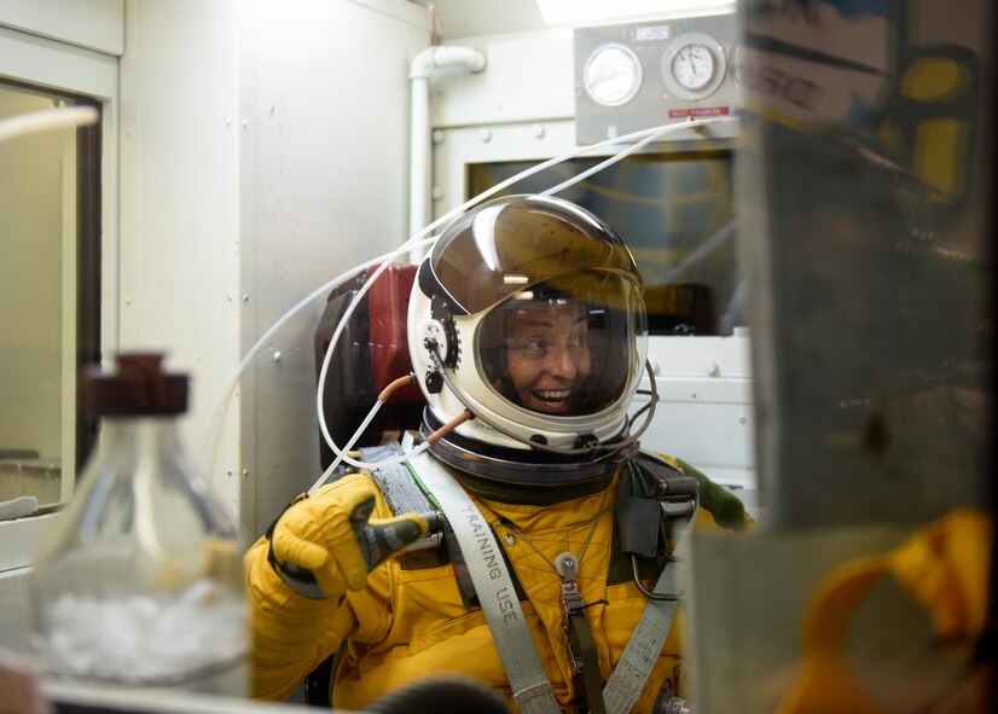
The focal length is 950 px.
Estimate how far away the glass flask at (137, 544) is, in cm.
84.9
